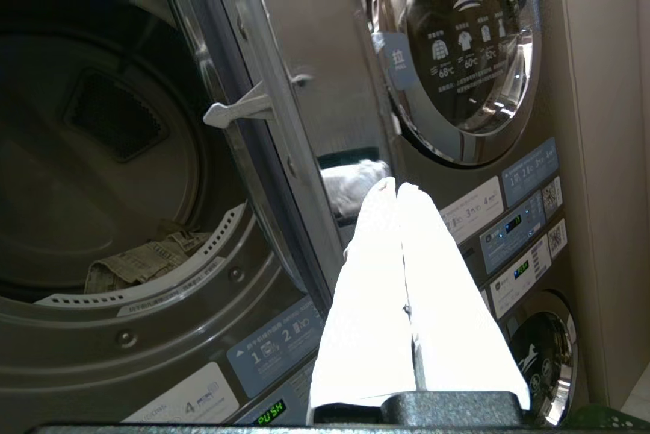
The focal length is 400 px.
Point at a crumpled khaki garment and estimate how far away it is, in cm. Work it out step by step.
Location: (136, 266)
Opposite edges: (141, 245), (154, 279)
Size in the image = sqrt((154 - 141)^2 + (279 - 245)^2) = 36 px
Real size ≈ 5.1 cm
Depth = focal length * real size / size in the image = 400 * 5.1 / 36 = 56.7 cm
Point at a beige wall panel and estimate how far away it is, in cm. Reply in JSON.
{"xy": [612, 181], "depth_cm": 126.8}
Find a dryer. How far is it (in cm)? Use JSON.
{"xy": [65, 157], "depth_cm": 48.2}
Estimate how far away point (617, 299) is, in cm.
144.3
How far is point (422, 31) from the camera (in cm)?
71.1
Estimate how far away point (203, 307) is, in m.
0.587
